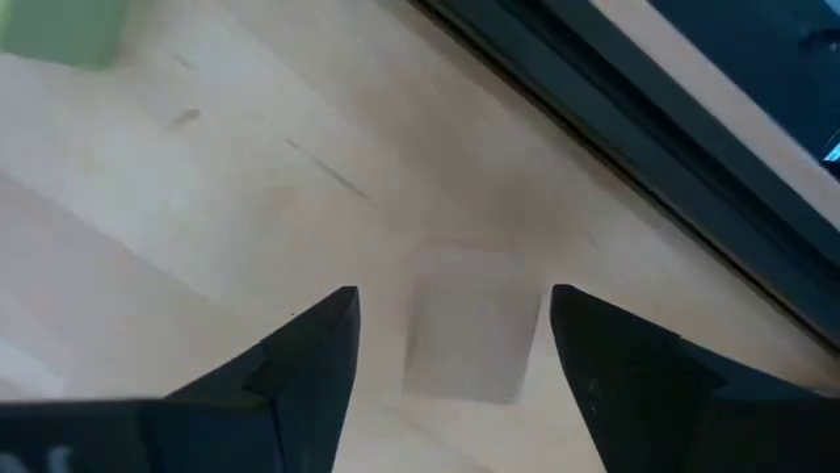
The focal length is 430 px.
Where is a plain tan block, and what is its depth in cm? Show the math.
Pixel: (474, 323)
Edge pixels: (412, 317), (534, 331)
Apparent size = √((534 - 412)² + (331 - 317)²) = 123 px
Actual size ≈ 3.6 cm
Depth = focal length · actual size / apparent size = 430 · 3.6 / 123 = 12.6 cm
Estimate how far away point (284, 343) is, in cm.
7.1
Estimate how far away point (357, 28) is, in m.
0.106
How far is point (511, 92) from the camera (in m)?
0.110
